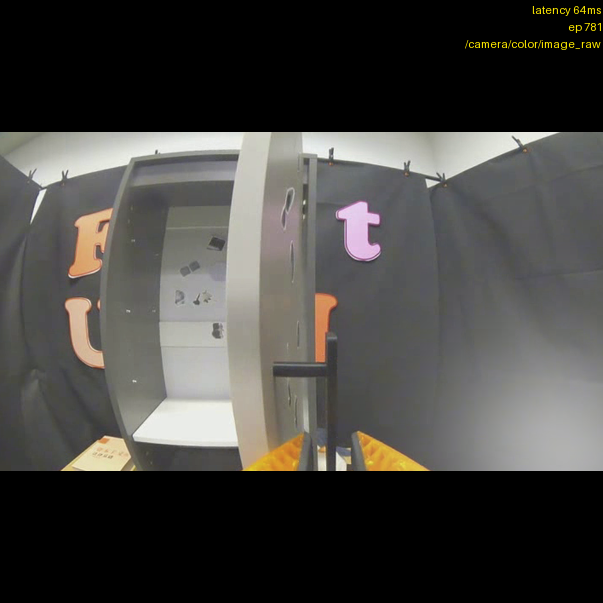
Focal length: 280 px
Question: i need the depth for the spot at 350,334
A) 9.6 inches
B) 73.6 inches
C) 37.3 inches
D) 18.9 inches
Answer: C)

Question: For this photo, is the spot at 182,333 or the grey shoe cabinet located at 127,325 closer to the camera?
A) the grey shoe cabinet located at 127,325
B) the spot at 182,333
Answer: A)

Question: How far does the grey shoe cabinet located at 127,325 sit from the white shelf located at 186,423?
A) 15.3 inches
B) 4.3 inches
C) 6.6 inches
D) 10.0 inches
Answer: D)

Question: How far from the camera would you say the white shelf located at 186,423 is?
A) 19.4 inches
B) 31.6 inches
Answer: A)

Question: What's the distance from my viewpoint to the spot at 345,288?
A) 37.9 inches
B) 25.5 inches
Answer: A)

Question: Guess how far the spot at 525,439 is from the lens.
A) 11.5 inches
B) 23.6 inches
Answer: B)

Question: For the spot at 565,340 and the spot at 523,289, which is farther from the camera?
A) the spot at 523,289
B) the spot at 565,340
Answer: A)

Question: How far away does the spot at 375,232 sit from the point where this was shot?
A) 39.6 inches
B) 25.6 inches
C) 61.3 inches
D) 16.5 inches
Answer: A)

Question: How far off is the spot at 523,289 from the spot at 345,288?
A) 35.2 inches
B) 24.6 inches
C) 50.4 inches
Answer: B)

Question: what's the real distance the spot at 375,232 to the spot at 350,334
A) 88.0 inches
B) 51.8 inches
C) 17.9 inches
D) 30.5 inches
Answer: C)

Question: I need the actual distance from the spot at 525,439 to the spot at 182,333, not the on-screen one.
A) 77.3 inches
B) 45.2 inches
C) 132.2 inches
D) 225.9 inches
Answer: B)

